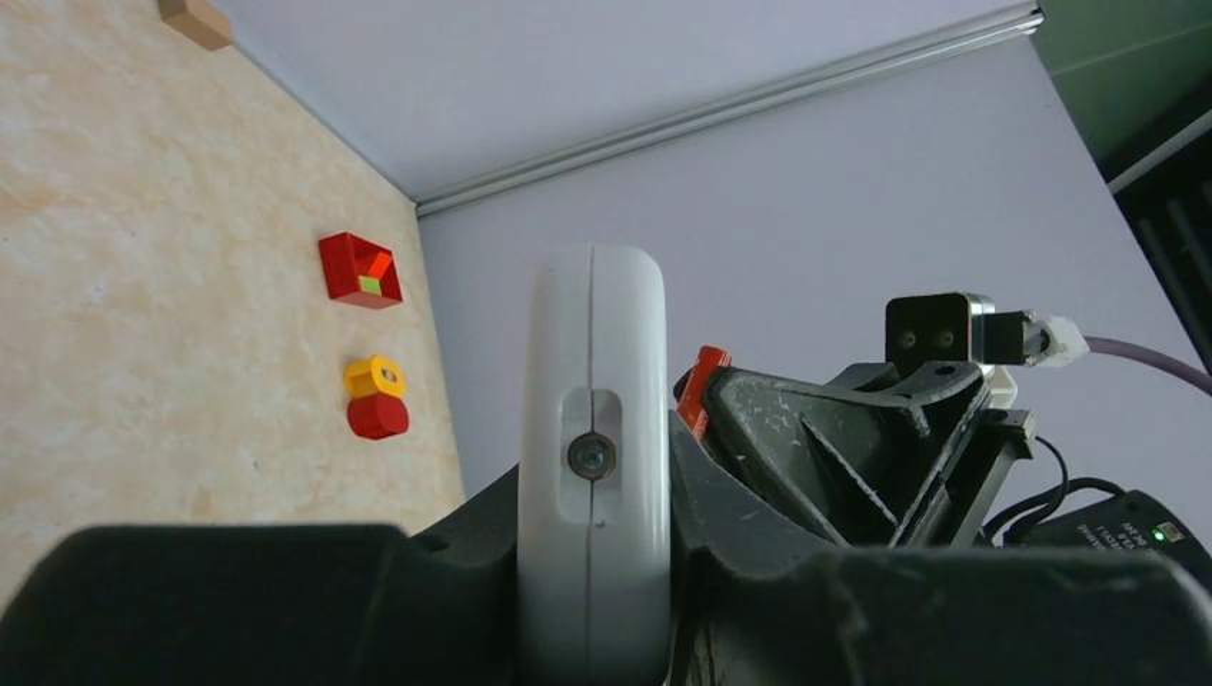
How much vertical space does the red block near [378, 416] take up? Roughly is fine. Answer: It's 34 millimetres tall.
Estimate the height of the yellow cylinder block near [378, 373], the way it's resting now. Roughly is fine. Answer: It's 34 millimetres tall.
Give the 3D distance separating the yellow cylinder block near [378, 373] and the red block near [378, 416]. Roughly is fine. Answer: Best guess: 45 millimetres.
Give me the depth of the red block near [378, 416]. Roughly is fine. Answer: Looks like 598 millimetres.
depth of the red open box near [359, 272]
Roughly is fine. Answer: Estimated at 678 millimetres.
